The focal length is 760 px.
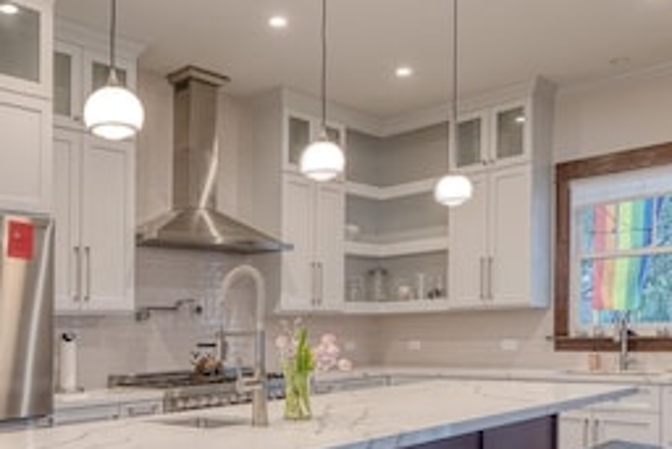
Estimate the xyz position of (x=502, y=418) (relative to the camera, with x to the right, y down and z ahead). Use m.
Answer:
(0.53, 0.64, 2.47)

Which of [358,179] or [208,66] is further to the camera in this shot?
[358,179]

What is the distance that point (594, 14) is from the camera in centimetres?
430

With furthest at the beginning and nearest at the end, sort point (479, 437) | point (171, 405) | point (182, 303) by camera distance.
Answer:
1. point (182, 303)
2. point (171, 405)
3. point (479, 437)

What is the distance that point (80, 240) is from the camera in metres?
4.06

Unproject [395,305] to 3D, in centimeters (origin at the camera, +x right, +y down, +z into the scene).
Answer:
(44, 66, 601)

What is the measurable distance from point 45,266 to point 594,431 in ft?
11.3

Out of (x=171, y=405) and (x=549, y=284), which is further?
(x=549, y=284)

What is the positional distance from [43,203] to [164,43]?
4.82 feet

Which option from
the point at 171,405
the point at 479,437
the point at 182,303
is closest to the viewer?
the point at 479,437

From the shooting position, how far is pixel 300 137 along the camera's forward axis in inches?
220

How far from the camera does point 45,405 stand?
3.32 m

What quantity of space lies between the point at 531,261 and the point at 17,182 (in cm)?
348

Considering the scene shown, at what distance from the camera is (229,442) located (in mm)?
1934

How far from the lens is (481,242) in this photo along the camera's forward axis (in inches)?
221

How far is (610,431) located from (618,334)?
793 mm

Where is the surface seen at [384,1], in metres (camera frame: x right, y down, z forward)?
(0.23, -1.14, 4.05)

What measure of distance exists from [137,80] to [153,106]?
0.67 feet

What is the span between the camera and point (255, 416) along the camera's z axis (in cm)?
231

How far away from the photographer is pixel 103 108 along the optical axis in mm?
2332

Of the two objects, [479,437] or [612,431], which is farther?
[612,431]

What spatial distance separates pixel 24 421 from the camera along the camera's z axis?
128 inches

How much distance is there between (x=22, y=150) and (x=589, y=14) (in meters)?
3.04
